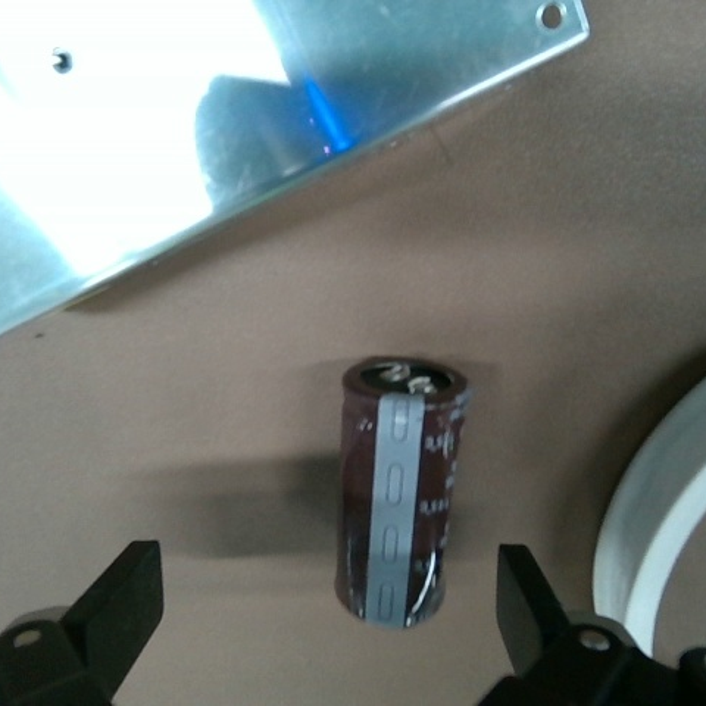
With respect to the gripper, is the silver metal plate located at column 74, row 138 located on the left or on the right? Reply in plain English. To reach the silver metal plate located at column 74, row 138, the hand has to go left.
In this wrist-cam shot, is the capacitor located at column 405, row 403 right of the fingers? yes
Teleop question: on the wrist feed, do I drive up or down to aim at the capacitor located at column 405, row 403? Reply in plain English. The gripper, to aim squarely at the capacitor located at column 405, row 403, must move in the image up.
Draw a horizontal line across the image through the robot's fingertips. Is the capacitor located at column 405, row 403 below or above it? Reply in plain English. The capacitor located at column 405, row 403 appears above the robot's fingertips in the image.
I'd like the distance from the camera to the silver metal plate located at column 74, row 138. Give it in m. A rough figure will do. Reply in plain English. Seen from the camera, the silver metal plate located at column 74, row 138 lies at a depth of 0.10 m.
